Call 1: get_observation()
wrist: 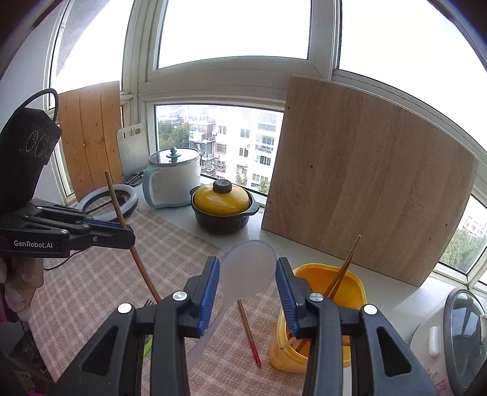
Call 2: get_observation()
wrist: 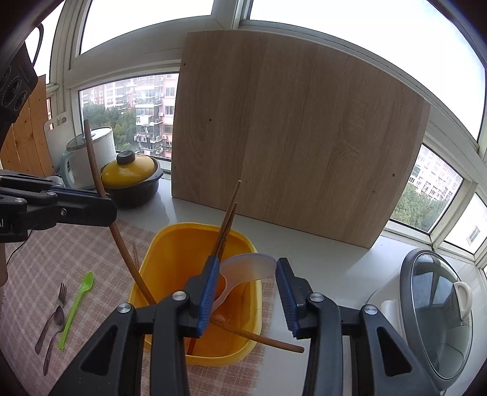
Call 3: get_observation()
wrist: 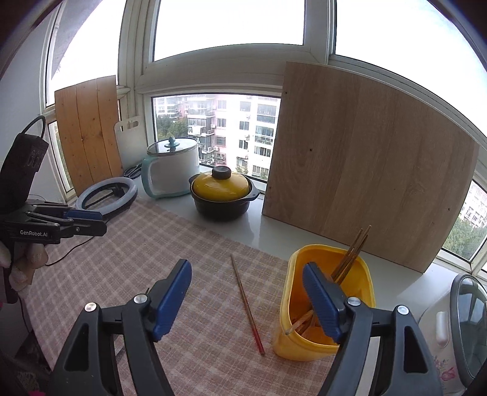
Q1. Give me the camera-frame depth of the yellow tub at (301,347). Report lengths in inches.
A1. 5.6

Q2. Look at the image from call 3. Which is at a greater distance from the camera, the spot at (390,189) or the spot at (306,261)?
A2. spot at (390,189)

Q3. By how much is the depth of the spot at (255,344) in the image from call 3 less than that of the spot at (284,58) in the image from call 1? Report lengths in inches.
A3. 3.6

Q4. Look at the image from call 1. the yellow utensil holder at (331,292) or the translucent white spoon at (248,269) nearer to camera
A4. translucent white spoon

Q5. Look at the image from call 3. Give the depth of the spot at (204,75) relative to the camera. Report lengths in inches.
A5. 17.4

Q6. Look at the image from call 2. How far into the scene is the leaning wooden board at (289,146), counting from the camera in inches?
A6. 13.5

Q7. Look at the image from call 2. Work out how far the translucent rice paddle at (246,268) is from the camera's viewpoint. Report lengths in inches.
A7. 5.0

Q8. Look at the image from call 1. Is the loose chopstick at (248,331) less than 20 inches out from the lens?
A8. yes

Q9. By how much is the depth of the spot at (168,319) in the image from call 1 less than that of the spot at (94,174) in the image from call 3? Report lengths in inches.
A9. 19.3

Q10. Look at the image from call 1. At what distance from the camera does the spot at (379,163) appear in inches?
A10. 12.8

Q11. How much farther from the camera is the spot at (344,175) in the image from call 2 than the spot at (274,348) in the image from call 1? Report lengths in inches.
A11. 5.5

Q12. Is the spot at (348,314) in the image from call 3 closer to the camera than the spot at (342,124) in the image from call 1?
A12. yes

